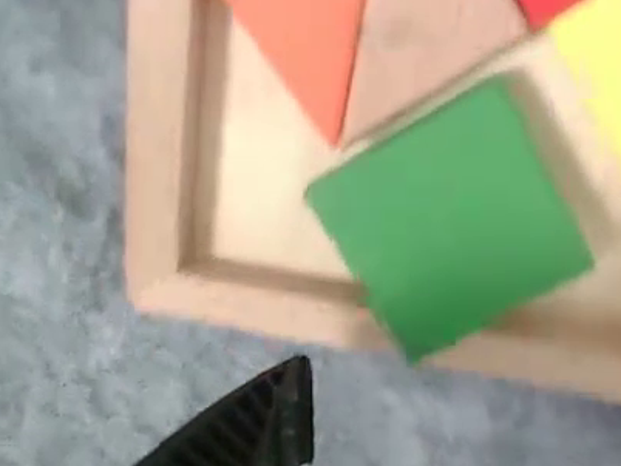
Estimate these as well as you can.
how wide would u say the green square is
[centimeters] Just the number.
4
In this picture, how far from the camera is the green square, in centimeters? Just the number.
12
